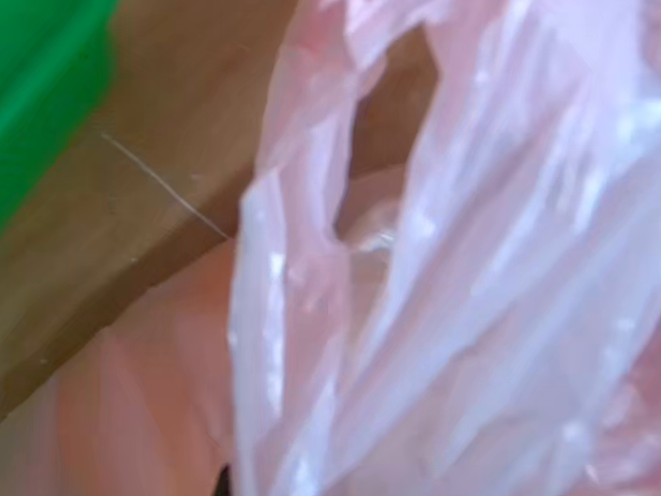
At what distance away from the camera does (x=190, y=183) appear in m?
0.35

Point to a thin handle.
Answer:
[460, 176]

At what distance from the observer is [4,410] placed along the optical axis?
0.32 m

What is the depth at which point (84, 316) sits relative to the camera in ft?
1.08

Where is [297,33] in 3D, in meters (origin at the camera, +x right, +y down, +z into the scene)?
(-0.004, -0.026, 0.080)

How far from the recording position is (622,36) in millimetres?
85

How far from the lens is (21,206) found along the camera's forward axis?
1.140 feet

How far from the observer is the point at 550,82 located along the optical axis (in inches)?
3.33

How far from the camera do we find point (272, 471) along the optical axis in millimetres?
81

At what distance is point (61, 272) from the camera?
33.8 cm
